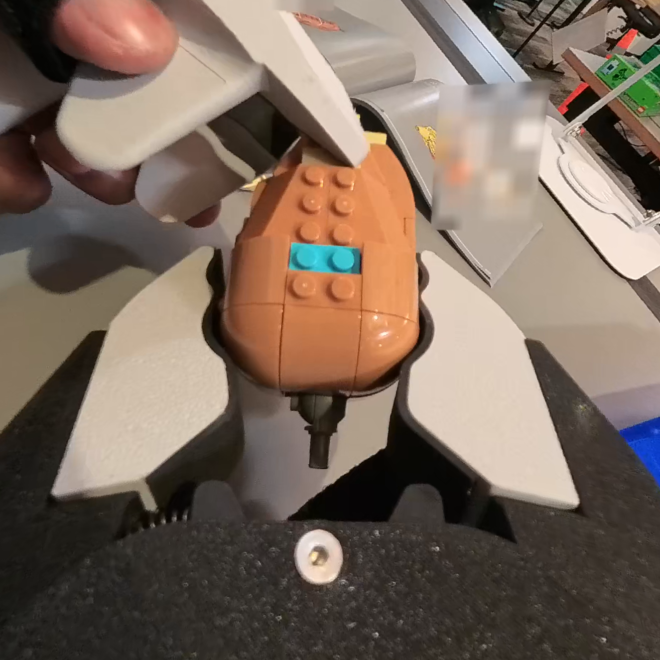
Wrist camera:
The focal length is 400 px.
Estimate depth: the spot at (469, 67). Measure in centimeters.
47.1 centimeters
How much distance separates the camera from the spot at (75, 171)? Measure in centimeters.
12.7 centimeters
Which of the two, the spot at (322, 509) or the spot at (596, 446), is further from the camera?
the spot at (322, 509)
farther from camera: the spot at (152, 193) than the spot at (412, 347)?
yes
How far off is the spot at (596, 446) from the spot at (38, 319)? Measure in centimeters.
17.6 centimeters
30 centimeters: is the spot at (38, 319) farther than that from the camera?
no
